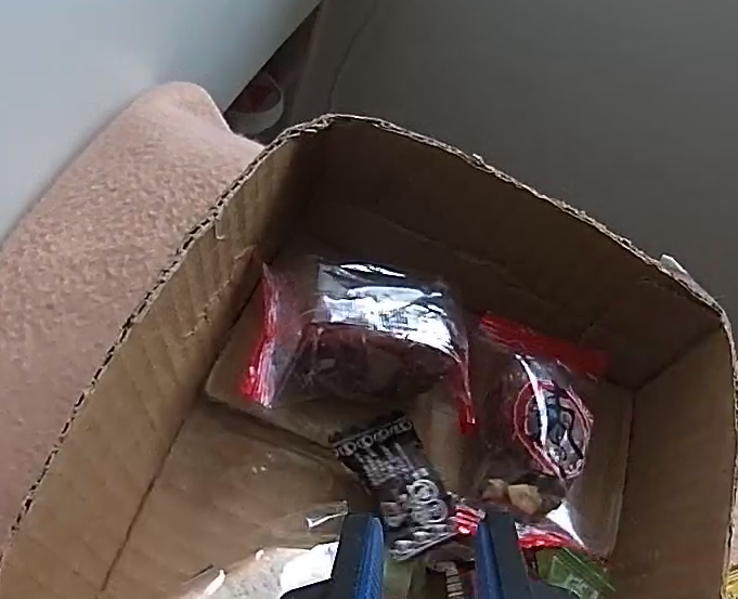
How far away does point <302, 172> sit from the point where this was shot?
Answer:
226 mm, roughly.
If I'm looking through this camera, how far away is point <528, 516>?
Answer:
Its depth is about 192 mm.
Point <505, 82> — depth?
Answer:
The camera is 674 mm from point <505, 82>.
